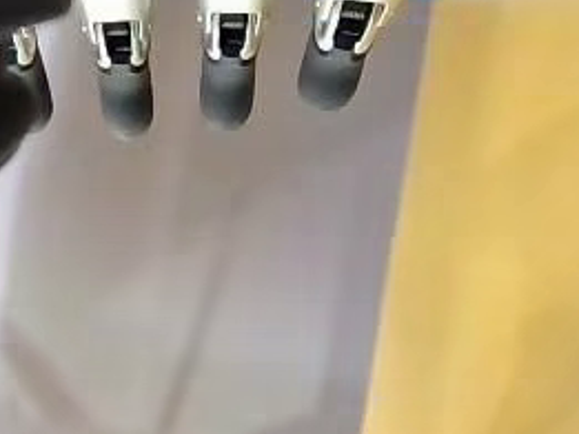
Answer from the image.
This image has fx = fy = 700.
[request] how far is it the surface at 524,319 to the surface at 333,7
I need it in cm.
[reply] 8.0
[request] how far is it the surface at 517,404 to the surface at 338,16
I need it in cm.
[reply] 9.3
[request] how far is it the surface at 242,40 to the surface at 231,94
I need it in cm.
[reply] 1.9
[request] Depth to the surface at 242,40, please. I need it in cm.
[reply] 17.3
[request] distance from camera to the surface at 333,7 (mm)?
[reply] 154
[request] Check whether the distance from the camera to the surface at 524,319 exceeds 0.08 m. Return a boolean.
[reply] True
